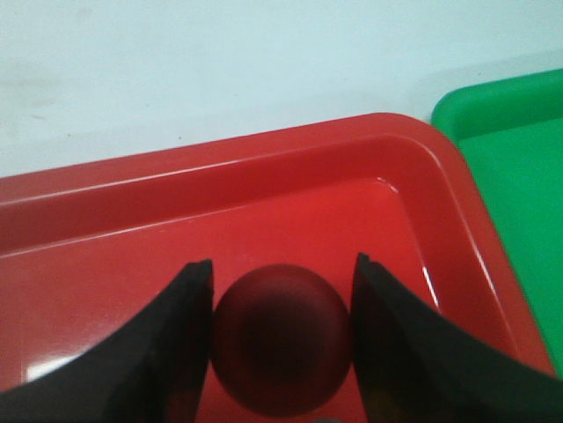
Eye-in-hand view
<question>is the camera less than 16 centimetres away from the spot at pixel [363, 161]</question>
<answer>no</answer>
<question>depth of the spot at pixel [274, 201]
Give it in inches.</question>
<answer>~8.6 inches</answer>
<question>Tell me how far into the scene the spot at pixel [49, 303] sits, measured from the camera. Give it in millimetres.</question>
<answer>~191 millimetres</answer>
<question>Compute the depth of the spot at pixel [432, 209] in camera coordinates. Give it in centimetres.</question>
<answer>~21.0 centimetres</answer>
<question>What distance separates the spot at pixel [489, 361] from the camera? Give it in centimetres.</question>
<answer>~7.2 centimetres</answer>
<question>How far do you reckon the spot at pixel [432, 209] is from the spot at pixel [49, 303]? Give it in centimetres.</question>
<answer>~18.0 centimetres</answer>
